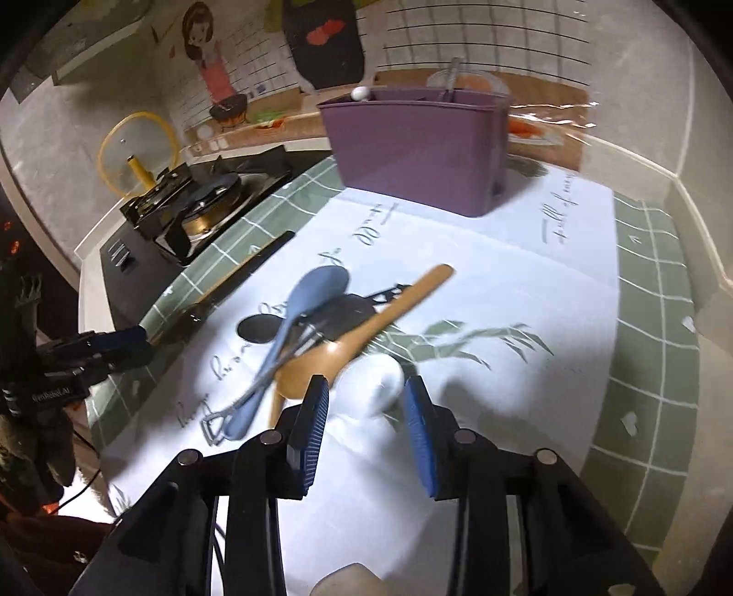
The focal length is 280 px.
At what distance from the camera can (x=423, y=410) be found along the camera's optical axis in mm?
96

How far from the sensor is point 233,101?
511 millimetres

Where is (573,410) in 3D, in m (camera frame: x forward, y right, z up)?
(0.123, 0.121, -0.057)

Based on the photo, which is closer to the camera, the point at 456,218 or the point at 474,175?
the point at 474,175

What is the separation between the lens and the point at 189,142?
2.522 ft

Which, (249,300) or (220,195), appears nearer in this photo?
(249,300)

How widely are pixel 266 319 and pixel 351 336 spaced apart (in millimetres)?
77

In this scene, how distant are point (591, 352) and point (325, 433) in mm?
176

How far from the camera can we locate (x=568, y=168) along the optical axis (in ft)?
0.850

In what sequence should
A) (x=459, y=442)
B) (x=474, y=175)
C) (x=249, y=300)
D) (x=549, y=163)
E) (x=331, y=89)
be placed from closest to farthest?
(x=459, y=442)
(x=474, y=175)
(x=249, y=300)
(x=549, y=163)
(x=331, y=89)

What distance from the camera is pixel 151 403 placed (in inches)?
7.49

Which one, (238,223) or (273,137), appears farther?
(273,137)

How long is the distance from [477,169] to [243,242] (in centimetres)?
24.0

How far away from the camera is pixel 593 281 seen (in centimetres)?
16.7

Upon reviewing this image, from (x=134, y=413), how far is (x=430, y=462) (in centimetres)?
26.7

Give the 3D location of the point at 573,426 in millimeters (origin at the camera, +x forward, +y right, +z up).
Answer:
(118, 119, -65)

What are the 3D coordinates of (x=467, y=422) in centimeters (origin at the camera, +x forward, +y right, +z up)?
(13.9, 5.7, -6.0)

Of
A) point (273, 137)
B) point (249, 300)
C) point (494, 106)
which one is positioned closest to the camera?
point (494, 106)

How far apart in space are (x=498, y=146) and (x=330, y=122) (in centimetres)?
17.0

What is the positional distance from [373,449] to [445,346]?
3.00 inches

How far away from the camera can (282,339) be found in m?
0.187

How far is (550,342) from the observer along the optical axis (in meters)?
0.152

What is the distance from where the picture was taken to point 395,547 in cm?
10.6
